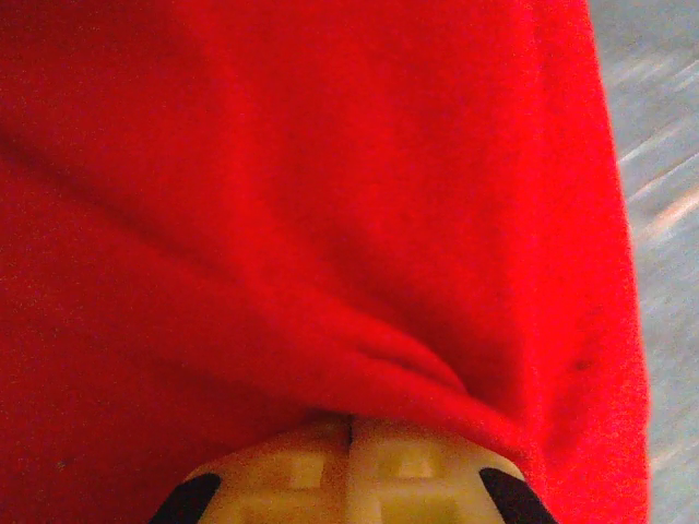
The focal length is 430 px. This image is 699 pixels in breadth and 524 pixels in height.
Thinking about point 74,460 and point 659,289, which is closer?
point 74,460

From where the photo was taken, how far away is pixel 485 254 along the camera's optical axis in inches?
3.43

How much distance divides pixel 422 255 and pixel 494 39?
0.134 feet

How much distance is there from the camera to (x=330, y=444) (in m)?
0.076

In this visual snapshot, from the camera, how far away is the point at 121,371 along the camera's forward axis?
80 millimetres

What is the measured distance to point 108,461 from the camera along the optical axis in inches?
3.30

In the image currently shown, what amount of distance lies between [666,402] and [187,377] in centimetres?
16.3

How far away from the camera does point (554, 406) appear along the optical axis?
0.109m

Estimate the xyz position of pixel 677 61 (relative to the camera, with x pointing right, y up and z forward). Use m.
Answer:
(0.074, 0.045, 0.095)

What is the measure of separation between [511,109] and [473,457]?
63 millimetres

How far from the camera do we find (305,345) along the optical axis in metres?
0.080

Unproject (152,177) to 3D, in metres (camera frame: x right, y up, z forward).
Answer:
(-0.032, 0.014, 0.070)

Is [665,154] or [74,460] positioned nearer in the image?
[74,460]

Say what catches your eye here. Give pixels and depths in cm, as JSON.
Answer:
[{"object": "t-shirt", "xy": [329, 218], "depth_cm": 8.0}]

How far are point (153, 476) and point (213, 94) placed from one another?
0.240ft

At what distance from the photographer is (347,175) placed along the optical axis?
79 mm

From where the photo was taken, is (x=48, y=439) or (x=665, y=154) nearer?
(x=48, y=439)

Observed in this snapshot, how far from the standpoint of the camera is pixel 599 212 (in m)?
0.097
